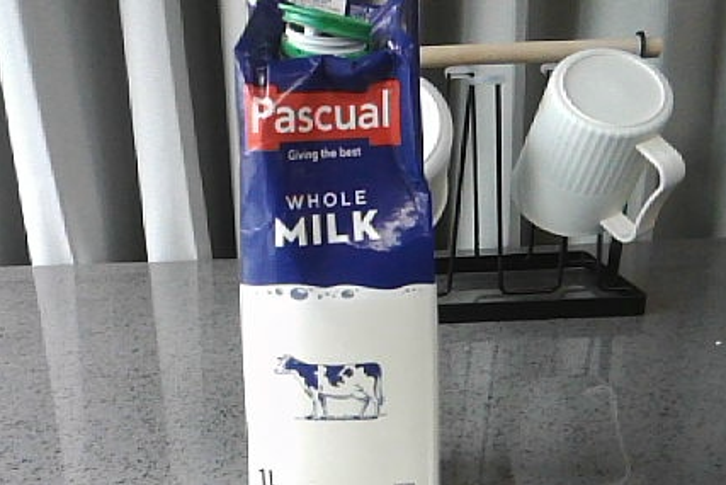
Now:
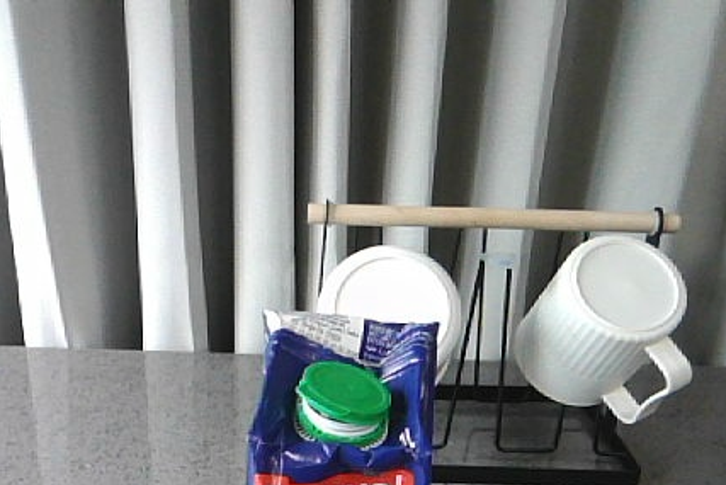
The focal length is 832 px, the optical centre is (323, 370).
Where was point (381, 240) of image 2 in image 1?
hidden
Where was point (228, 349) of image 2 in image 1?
[231, 255]
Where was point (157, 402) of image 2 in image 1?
[163, 290]
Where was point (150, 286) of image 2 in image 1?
[150, 195]
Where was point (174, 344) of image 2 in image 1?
[177, 253]
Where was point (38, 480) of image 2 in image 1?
[48, 344]
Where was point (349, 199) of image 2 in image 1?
hidden
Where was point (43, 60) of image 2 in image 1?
out of view
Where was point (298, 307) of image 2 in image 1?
hidden
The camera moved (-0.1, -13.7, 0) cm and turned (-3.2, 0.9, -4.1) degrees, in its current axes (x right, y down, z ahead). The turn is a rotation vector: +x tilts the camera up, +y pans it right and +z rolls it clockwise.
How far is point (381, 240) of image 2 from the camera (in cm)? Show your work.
Match in image 1: hidden, so can't triangulate
Estimated depth ≈ 71.8 cm
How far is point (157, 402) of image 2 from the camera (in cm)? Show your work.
Match in image 1: (163, 290)
Lens distortion: small
Without the rotation = (163, 290) rotated by (3.2, -0.9, 4.1) degrees = (156, 231)
Parallax in y = 231 - 402 = -171 px
Pixels from centre = 231 - 370 = -139 px
Depth = (focal length · move down - pixels from centre · move ahead) / parallax = (832 · (-13.7) - (-139) · 0) / (-171) = (-11398.4 - 0) / (-171) = -11398.4 / (-171) = 66.7 cm
